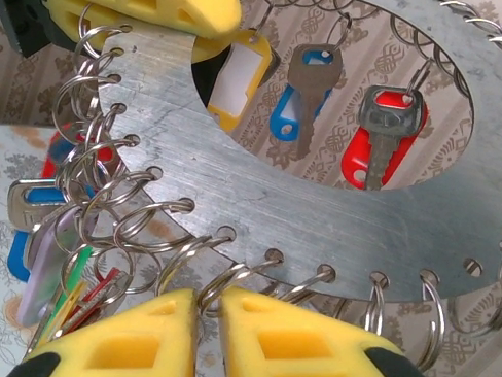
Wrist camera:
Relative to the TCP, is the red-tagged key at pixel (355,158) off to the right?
yes
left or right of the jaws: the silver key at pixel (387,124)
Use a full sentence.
Aligning the TCP with the silver key at pixel (387,124) requires a shift to the right.
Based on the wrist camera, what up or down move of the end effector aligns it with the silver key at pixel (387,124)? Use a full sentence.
In the gripper's own frame, the silver key at pixel (387,124)'s up/down displacement from the approach line is 1.8 cm up.
